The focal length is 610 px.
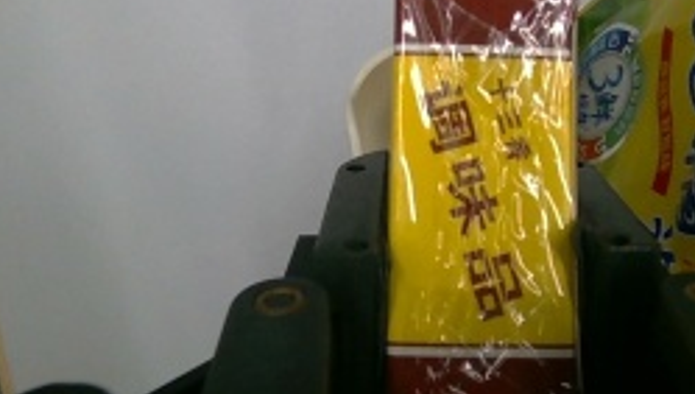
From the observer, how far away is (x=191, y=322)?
267 millimetres

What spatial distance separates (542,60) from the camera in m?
0.080

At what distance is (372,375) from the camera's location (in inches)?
3.06

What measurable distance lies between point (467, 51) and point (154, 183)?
8.10 inches

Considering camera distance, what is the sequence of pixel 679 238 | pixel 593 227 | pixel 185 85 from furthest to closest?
pixel 185 85
pixel 679 238
pixel 593 227

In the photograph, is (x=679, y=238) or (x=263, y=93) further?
(x=263, y=93)

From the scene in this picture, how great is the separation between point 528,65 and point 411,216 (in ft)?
0.086

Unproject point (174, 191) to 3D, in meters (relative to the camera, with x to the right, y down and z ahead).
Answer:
(-0.072, -0.003, 0.263)

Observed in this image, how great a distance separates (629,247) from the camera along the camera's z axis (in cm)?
7.2

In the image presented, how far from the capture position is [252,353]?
0.063 meters

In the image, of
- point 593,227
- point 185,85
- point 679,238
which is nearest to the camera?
point 593,227

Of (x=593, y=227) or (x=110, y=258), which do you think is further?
(x=110, y=258)

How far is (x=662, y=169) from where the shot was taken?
13.4 cm

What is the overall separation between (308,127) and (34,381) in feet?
0.503

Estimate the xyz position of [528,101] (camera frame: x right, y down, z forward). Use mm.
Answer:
(25, -13, 80)

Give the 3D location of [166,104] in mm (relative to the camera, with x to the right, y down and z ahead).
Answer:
(-75, -39, 261)

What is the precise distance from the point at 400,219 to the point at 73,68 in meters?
0.222

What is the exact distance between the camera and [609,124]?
6.33 inches

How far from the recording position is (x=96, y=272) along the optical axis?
26.5cm

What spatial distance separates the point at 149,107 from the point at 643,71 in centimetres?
19.4

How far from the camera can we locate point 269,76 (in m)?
0.261

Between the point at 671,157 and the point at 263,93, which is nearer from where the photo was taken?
the point at 671,157

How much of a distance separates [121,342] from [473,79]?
0.229 m
